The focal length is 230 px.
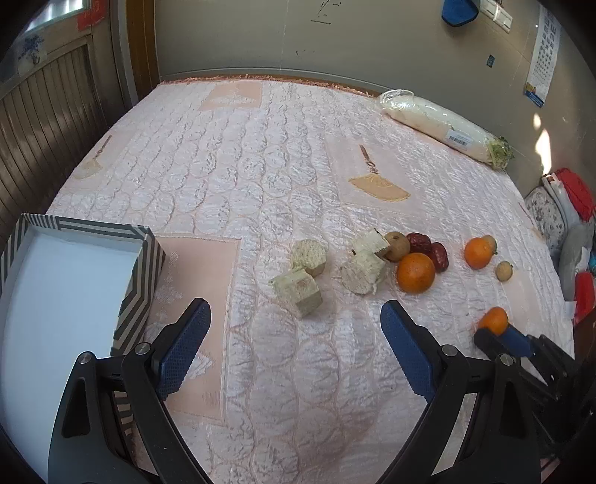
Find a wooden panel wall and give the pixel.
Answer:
[45,123]

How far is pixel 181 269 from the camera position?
0.518 feet

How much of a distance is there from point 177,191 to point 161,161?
0.217 ft

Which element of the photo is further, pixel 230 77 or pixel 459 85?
pixel 459 85

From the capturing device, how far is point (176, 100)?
12.67 inches

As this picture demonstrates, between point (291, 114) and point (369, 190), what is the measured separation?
0.583ft

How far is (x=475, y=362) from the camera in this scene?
0.059 m

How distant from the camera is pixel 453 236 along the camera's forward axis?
0.216 metres

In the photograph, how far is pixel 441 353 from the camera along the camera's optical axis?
65 millimetres

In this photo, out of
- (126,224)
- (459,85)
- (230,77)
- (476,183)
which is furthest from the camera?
(459,85)

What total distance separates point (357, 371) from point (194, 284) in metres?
0.130

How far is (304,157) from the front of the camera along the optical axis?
9.91 inches

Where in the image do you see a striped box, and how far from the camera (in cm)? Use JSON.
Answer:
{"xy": [138, 290], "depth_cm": 12.0}

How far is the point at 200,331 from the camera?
9.6cm

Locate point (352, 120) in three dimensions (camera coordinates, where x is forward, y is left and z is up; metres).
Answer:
(0.331, -0.095, 0.203)

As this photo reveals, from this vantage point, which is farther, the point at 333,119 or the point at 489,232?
the point at 333,119

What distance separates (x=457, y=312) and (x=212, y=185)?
0.262 meters

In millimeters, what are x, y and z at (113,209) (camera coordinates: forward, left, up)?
(179, 185, 35)

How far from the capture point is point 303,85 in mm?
395
